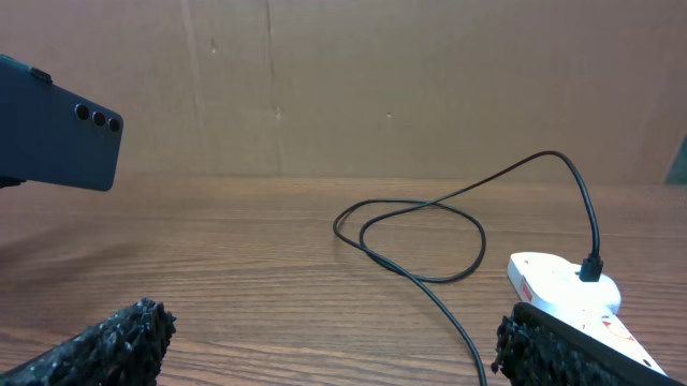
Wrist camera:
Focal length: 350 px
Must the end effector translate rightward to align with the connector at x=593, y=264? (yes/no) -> yes
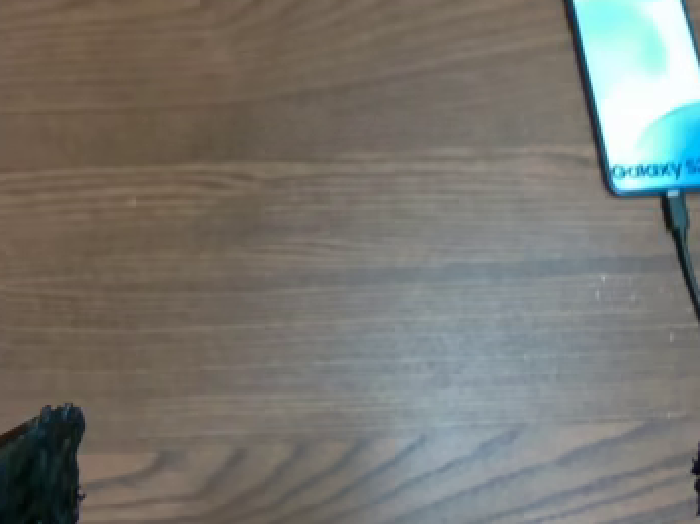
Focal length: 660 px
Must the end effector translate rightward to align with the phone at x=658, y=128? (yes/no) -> yes
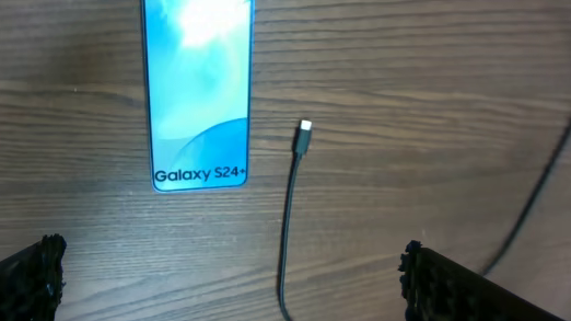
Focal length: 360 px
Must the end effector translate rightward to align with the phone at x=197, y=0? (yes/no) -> no
